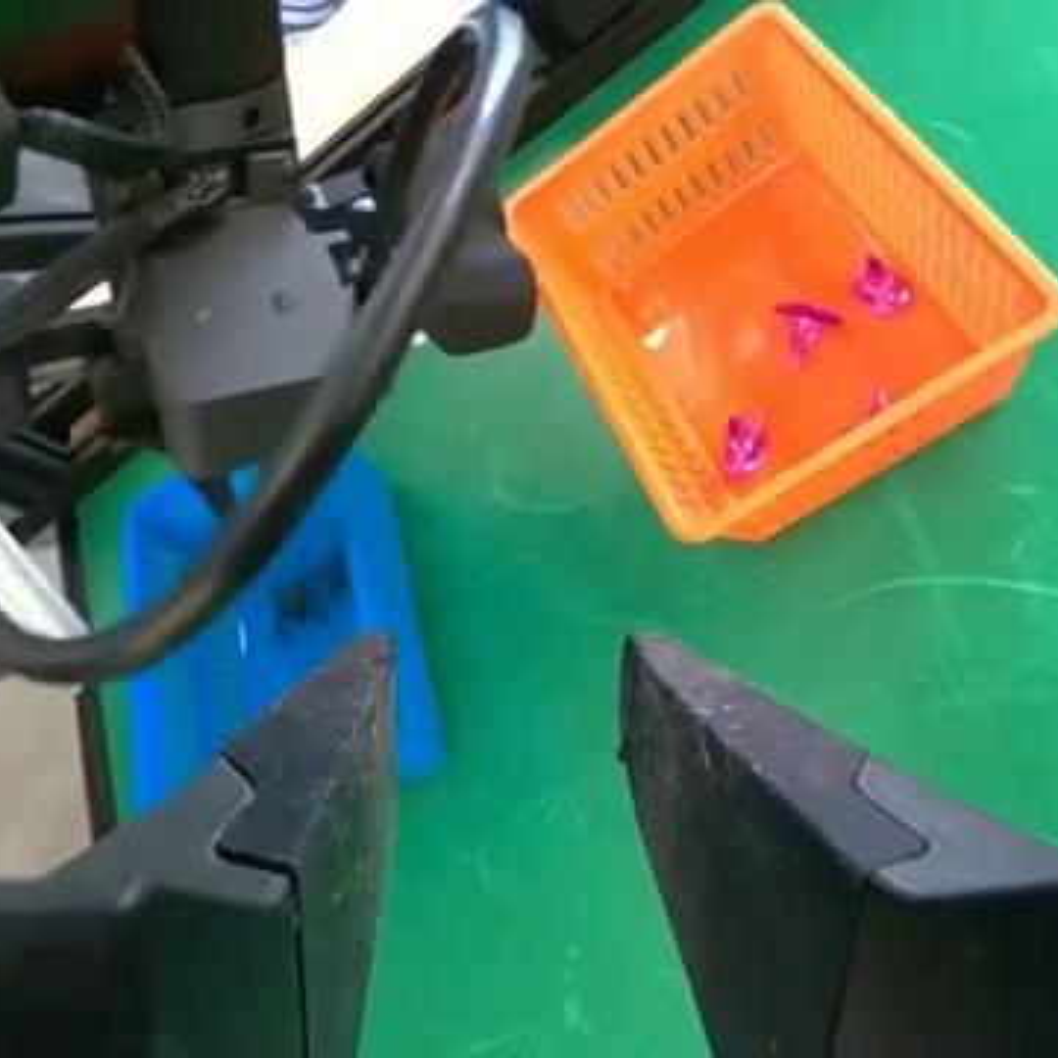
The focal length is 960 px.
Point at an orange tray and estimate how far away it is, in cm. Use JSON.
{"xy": [712, 216], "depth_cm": 35.7}
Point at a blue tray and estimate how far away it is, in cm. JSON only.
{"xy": [307, 589], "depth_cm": 40.9}
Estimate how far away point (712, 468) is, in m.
0.323
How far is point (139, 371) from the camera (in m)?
0.268
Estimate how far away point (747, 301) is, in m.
0.338
